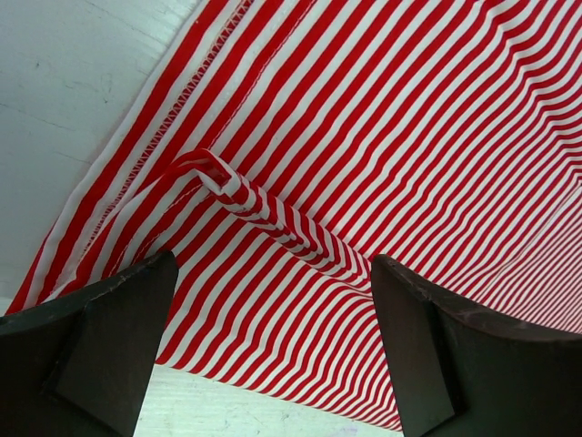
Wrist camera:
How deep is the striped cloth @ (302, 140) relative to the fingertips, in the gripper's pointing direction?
Roughly 4.2 centimeters.
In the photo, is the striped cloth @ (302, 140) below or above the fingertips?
In the photo, the striped cloth @ (302, 140) is above the fingertips.
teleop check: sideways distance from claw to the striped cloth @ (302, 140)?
About 1.3 centimeters to the right, I think.
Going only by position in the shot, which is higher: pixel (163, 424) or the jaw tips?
The jaw tips are higher in the shot.
